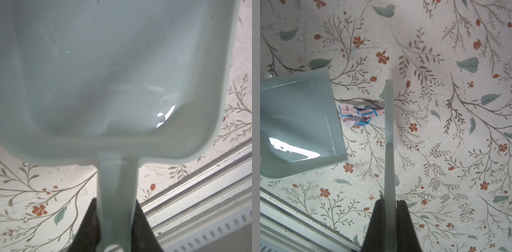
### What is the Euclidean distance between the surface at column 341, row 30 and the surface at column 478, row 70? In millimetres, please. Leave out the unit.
193

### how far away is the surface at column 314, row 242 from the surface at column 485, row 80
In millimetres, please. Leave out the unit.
411

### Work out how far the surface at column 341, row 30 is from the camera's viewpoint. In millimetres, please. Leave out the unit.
189

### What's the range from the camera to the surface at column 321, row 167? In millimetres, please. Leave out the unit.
246

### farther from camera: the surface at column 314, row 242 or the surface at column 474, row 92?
surface at column 314, row 242

